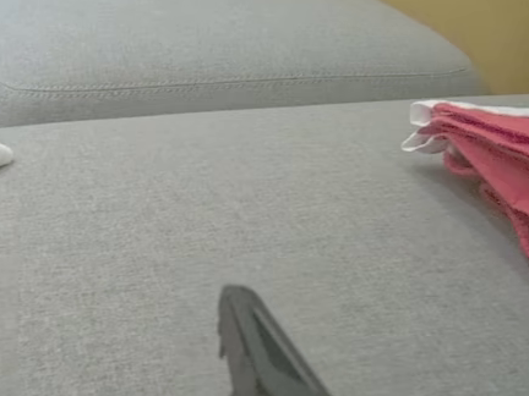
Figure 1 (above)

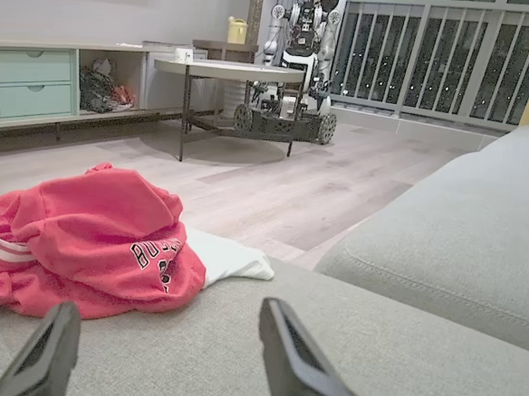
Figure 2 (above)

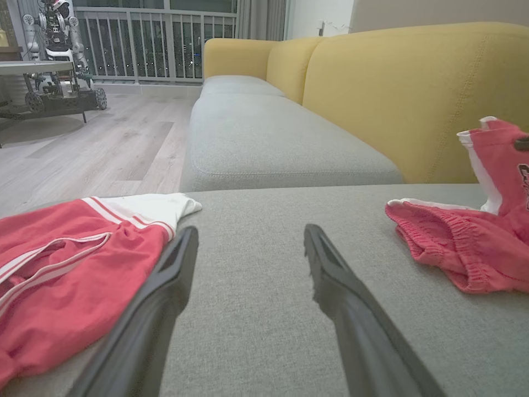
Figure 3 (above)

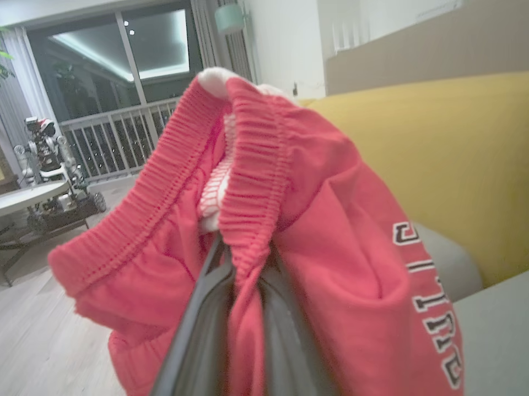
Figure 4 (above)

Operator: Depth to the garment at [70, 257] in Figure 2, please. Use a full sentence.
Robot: Seen from the camera, the garment at [70, 257] in Figure 2 lies at a depth of 0.320m.
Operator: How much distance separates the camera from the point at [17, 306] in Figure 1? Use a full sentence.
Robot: The point at [17, 306] in Figure 1 appears at a camera distance of 0.223m.
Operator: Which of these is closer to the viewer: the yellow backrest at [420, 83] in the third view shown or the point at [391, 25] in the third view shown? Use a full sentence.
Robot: Between the yellow backrest at [420, 83] in the third view shown and the point at [391, 25] in the third view shown, the lens is nearest to the yellow backrest at [420, 83] in the third view shown.
